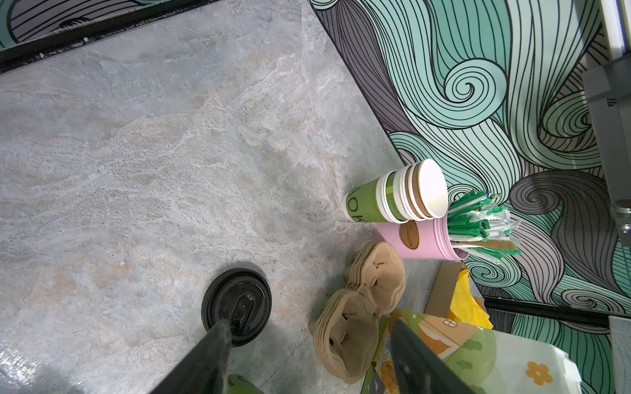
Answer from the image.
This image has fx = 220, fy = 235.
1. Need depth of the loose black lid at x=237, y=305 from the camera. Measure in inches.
11.0
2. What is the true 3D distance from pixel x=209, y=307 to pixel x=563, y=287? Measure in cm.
98.9
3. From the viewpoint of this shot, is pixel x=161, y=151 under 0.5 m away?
Yes
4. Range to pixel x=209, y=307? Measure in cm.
26.7
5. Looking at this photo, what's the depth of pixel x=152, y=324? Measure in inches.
9.9
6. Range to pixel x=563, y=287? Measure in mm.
671
